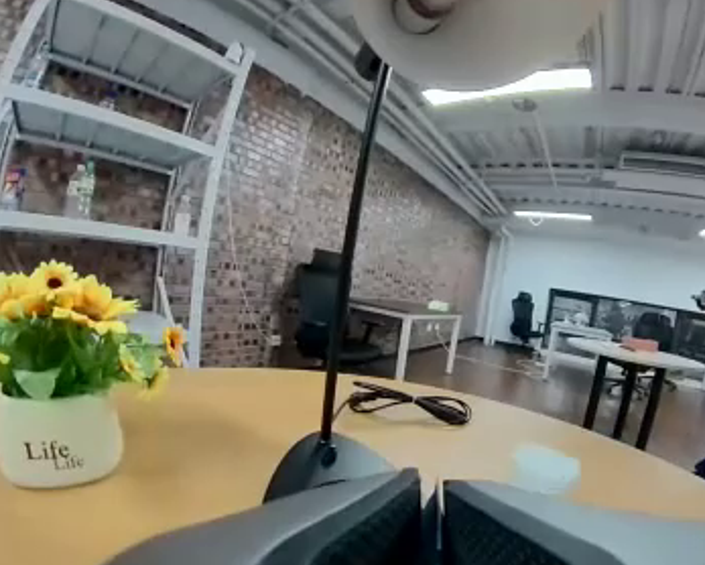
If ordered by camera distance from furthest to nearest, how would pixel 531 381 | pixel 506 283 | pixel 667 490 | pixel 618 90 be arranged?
1. pixel 506 283
2. pixel 531 381
3. pixel 618 90
4. pixel 667 490

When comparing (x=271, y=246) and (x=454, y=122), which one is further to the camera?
(x=454, y=122)

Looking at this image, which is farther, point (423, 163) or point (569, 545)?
point (423, 163)

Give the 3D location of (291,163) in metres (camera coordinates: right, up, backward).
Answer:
(-0.503, 0.947, -2.454)

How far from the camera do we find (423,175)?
12.443 ft

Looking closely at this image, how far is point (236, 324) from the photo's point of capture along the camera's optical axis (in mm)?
2255

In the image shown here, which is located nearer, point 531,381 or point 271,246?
point 271,246

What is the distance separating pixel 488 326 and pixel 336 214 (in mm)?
3970

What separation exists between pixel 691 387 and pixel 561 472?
6.376 m

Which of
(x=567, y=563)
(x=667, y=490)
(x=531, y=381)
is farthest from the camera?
(x=531, y=381)

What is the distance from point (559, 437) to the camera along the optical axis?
0.362 m

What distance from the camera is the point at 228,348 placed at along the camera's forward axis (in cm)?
221.3

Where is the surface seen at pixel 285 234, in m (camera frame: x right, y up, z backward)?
(-0.537, 0.381, -2.498)

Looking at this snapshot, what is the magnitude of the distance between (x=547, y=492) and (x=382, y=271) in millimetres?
3230

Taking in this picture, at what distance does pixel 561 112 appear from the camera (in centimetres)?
219.5

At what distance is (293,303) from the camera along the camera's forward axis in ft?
8.558

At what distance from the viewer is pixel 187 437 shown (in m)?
0.315

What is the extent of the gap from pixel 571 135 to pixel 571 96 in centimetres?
85.1

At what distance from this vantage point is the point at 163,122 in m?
1.723

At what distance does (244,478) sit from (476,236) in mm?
5723

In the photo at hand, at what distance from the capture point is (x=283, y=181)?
242.4 cm

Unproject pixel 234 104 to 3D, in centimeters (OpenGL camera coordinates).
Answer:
(-59.5, 85.8, -141.5)

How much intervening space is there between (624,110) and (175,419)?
3334mm
